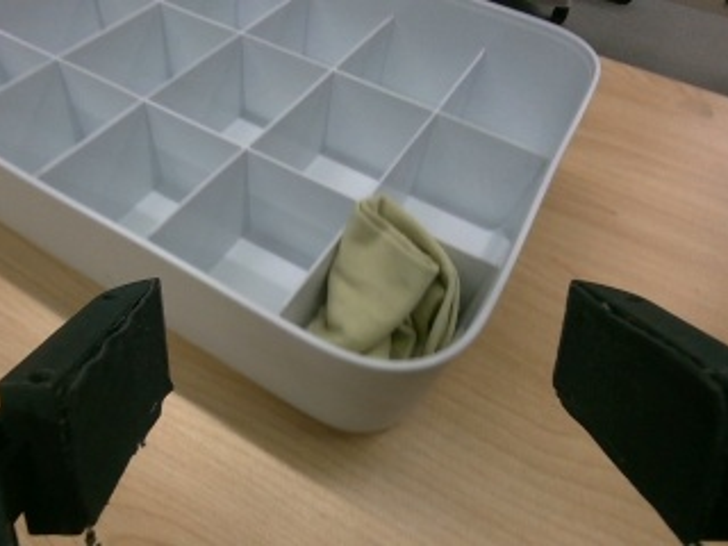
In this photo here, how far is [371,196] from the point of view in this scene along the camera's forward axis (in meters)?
0.20

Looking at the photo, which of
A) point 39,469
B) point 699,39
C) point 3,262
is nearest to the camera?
point 39,469

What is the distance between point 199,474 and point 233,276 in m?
0.10

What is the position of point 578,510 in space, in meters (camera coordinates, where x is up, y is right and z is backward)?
(-0.095, 0.085, -0.205)

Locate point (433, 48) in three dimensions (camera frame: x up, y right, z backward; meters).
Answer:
(0.139, 0.042, -0.311)

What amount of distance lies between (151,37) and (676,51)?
5.878 feet

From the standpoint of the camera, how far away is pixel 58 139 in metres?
0.27

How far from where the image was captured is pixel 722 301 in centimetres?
28.1

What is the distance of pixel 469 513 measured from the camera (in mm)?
198

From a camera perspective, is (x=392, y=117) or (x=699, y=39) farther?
(x=699, y=39)

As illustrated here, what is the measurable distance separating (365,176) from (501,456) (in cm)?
16.9

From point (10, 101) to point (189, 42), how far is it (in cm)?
11.3

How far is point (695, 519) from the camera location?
0.07 metres

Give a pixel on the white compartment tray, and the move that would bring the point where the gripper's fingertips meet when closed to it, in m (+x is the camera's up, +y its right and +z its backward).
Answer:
(212,331), offset (-0.015, -0.055, -0.069)

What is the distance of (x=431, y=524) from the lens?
0.19 metres

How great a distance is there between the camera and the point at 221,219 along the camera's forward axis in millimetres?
231

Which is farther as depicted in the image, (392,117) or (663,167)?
(663,167)

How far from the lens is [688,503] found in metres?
0.07
